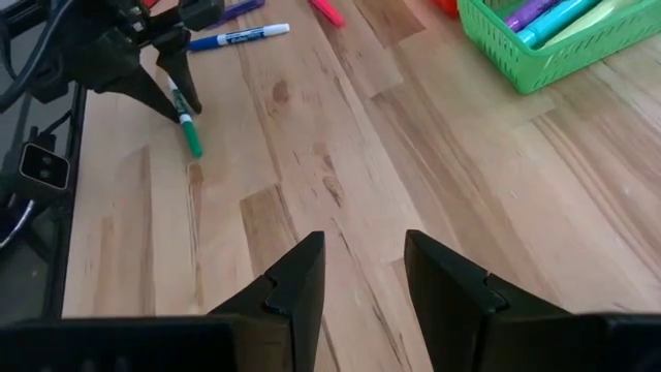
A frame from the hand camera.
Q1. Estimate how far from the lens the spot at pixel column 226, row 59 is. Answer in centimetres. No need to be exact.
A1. 39 cm

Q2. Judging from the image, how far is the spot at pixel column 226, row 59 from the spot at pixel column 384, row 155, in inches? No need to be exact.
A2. 9 in

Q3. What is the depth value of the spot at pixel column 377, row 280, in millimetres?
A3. 227 mm

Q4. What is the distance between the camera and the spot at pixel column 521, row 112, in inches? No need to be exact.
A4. 10 in

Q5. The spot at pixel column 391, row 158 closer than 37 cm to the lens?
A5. yep

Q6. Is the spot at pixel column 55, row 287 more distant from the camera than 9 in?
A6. yep

